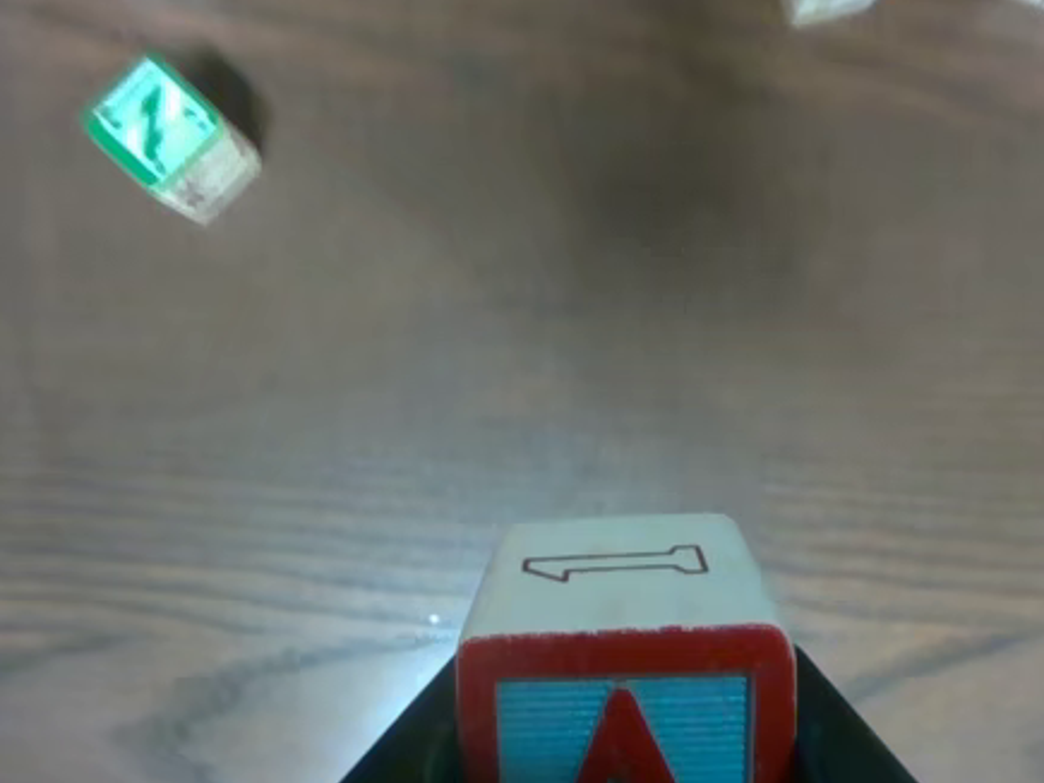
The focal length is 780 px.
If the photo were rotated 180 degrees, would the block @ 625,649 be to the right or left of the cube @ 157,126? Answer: left
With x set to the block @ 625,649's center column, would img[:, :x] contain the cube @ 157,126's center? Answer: yes
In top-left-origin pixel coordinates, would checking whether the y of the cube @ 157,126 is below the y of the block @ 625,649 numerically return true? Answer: yes
